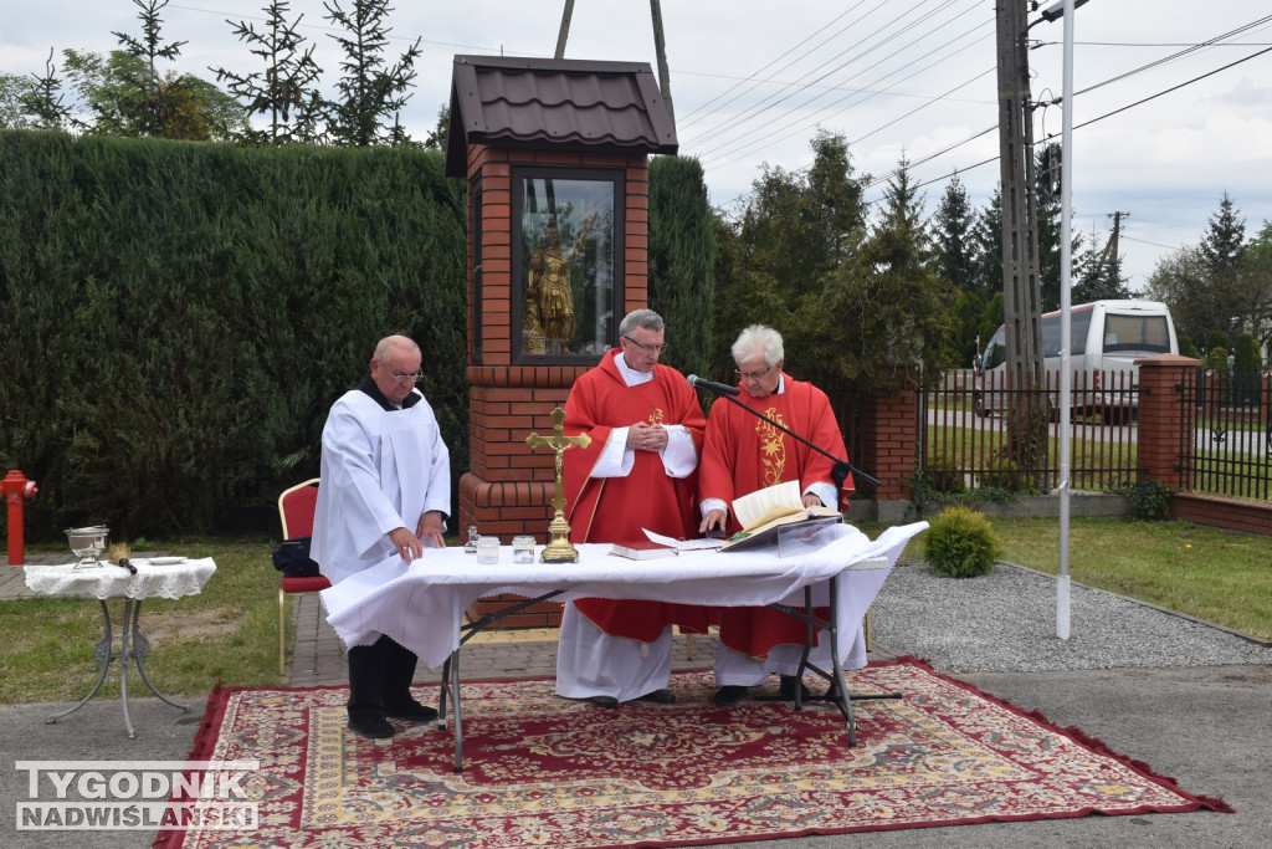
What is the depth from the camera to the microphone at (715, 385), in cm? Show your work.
Edges: (686, 378), (738, 394)
True size parallel to the image plane ≈ 23.3 cm
Size in the image = sqrt((738 - 686)^2 + (394 - 378)^2) = 54 px
Focal length ≈ 1210 px
Depth = focal length * true size / size in the image = 1210 * 23.3 / 54 = 522.1 cm
